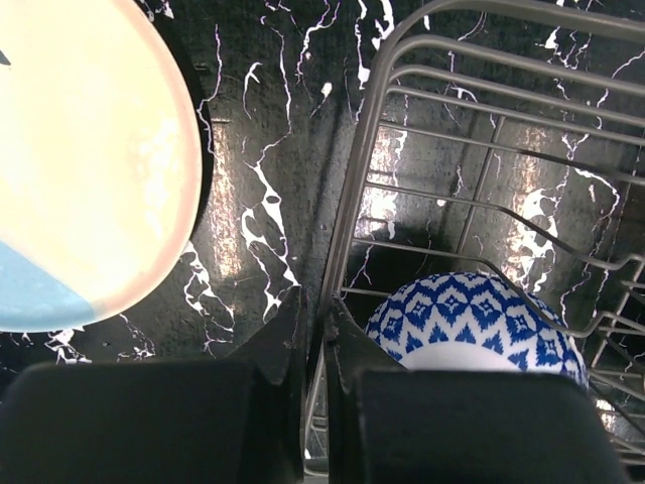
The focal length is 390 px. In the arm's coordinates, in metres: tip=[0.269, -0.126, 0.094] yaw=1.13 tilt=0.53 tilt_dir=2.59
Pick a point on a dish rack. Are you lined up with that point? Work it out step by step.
Dish rack: pixel (610, 322)
Where the gripper would land: (310, 229)
Gap right in the image ≈ 0.199 m
Gap up in the image ≈ -0.064 m
Image right, in the arm's axes = (cos(yaw), sin(yaw)) = (cos(1.13), sin(1.13)) = (0.427, 0.904)
Image up, in the arm's axes = (-sin(yaw), cos(yaw)) = (-0.904, 0.427)
Move = gap right × image right + gap up × image up = 0.199 × (0.427, 0.904) + (-0.064) × (-0.904, 0.427) = (0.143, 0.153) m
Goal = tip + move = (0.269, -0.126) + (0.143, 0.153) = (0.412, 0.027) m
Distance to move = √(0.143² + 0.153²) = 0.209 m
Lined up (within 0.02 m)? 0.209 ≥ 0.02, so no
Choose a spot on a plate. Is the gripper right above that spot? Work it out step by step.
Plate: pixel (102, 148)
Where the gripper would land: (310, 229)
Gap right in the image ≈ -0.108 m
Gap up in the image ≈ 0.046 m
Image right, in the arm's axes = (cos(yaw), sin(yaw)) = (cos(1.13), sin(1.13)) = (0.427, 0.904)
Image up, in the arm's axes = (-sin(yaw), cos(yaw)) = (-0.904, 0.427)
Move = gap right × image right + gap up × image up = -0.108 × (0.427, 0.904) + 0.046 × (-0.904, 0.427) = (-0.088, -0.078) m
Goal = tip + move = (0.269, -0.126) + (-0.088, -0.078) = (0.181, -0.204) m
Distance to move = √((-0.088)² + (-0.078)²) = 0.118 m
Lined up (within 0.02 m)? 0.118 ≥ 0.02, so no
